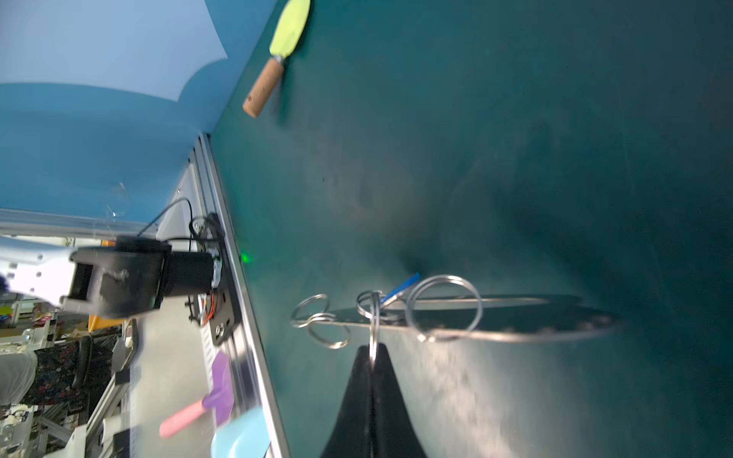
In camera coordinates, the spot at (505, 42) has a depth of 19.0 centimetres.
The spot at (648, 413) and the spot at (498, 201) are 11.8 centimetres apart.
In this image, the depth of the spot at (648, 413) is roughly 12.2 centimetres.
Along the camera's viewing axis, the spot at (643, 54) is 14.2 centimetres out.
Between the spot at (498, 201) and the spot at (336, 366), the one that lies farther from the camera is the spot at (336, 366).
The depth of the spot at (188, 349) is 43.7 centimetres.
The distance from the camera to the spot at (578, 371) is 13.9 centimetres.
